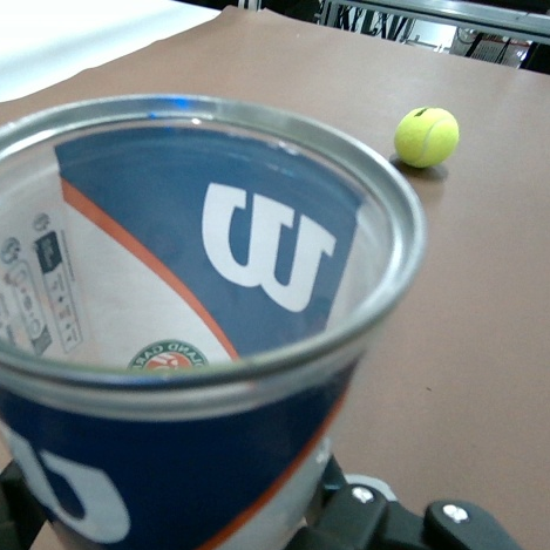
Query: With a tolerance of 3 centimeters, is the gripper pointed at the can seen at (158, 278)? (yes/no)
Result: no
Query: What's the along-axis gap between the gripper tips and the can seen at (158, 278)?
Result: To be level with the can seen at (158, 278), the gripper must still advance 0.8 centimeters.
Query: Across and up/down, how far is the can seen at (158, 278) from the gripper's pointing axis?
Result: The alignment correction needed for the can seen at (158, 278) in the gripper frame is 0.9 centimeters to the left and 6.5 centimeters up.
